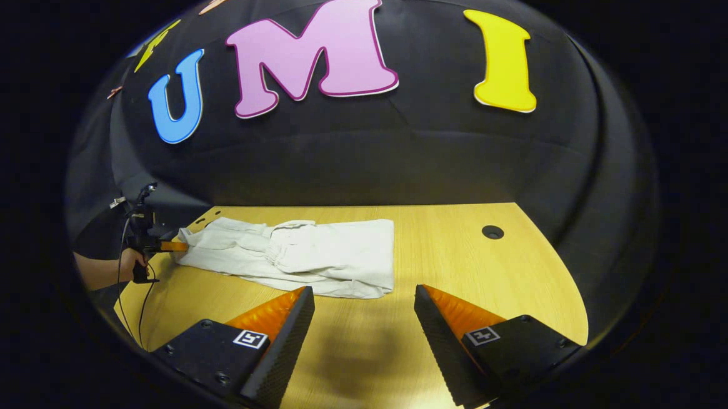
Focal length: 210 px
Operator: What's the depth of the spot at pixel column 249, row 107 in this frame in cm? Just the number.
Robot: 35.2
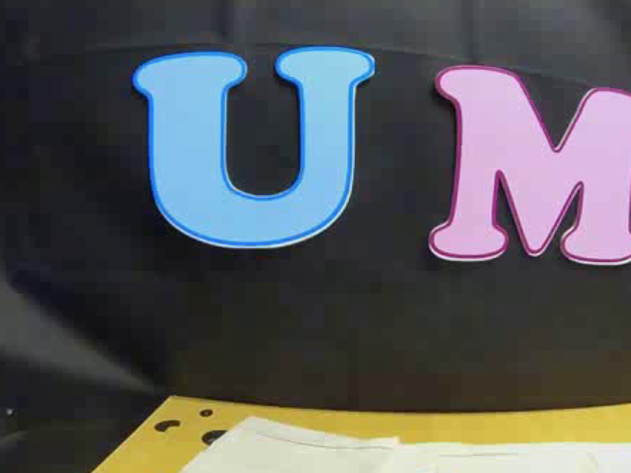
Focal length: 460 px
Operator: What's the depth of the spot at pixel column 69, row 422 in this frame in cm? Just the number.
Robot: 66.0
